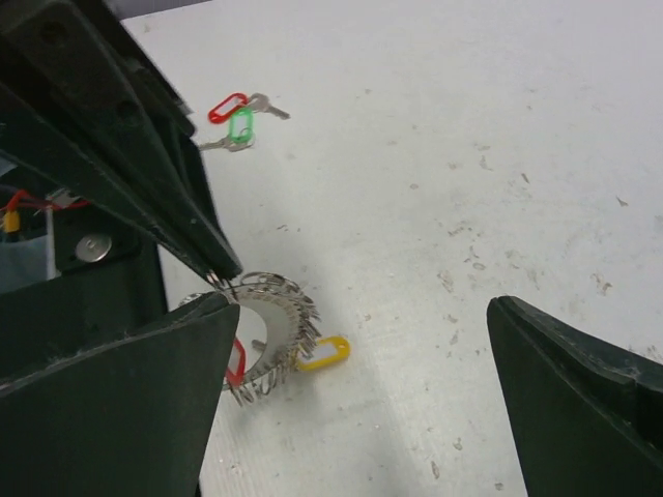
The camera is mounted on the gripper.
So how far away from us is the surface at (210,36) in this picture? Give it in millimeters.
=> approx. 554 mm
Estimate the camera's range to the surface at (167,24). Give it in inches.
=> approx. 22.4 in
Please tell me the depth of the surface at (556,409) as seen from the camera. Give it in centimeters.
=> approx. 9.2 cm
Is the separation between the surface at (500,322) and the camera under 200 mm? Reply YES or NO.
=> YES
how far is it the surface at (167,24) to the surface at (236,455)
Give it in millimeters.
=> approx. 508 mm
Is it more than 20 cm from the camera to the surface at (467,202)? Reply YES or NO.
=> YES
